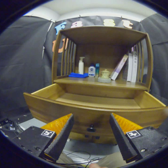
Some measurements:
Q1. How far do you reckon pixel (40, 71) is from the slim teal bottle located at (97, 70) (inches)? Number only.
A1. 38.0

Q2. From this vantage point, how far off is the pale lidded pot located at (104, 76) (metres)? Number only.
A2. 0.411

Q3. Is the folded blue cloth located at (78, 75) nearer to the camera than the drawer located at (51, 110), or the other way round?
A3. drawer

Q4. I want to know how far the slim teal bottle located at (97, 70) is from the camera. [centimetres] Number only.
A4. 66.0

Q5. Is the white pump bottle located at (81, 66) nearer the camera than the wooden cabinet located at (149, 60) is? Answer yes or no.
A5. no

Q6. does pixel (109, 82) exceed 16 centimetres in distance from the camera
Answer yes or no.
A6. yes

